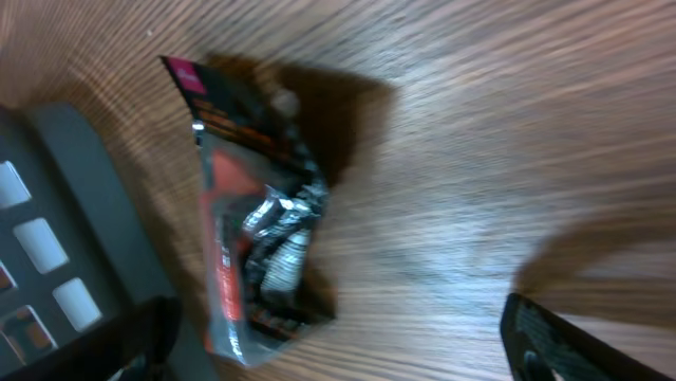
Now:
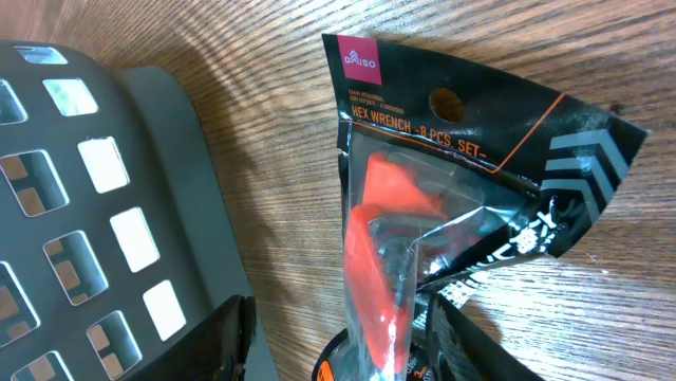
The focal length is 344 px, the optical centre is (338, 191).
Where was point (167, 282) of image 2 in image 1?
[77, 280]
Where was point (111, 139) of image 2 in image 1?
[9, 163]
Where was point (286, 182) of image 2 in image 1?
[170, 183]
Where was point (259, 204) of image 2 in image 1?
[158, 207]
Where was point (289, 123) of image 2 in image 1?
[158, 134]
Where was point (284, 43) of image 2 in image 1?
[139, 71]
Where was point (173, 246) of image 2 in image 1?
[83, 249]
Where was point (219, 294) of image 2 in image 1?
[135, 289]
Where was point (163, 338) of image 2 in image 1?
[76, 328]
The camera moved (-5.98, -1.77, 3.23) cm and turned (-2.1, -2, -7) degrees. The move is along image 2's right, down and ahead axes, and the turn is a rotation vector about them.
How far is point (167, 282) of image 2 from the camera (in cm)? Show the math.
Same point in image 1: (77, 280)
Lens distortion: small
Without the rotation = (77, 280) rotated by (2.1, 2, 7) degrees = (89, 234)
Parallax in x = 89 − 167 = -78 px
Pixels from centre = 89 − 338 = -249 px
Depth = (focal length × move right − pixels from centre × move ahead) ÷ parallax = (344 × (-5.98) − (-249) × 3.23) ÷ (-78) = (-2057.12 − (-804.27)) ÷ (-78) = -1252.85 ÷ (-78) = 16.1 cm
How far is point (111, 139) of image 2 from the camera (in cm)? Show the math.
Same point in image 1: (9, 163)
Lens distortion: small
Without the rotation = (9, 163) rotated by (2.1, 2, 7) degrees = (36, 113)
Parallax in x = 36 − 111 = -75 px
Pixels from centre = 36 − 338 = -302 px
Depth = (focal length × move right − pixels from centre × move ahead) ÷ parallax = (344 × (-5.98) − (-302) × 3.23) ÷ (-75) = (-2057.12 − (-975.46)) ÷ (-75) = -1081.66 ÷ (-75) = 14.4 cm
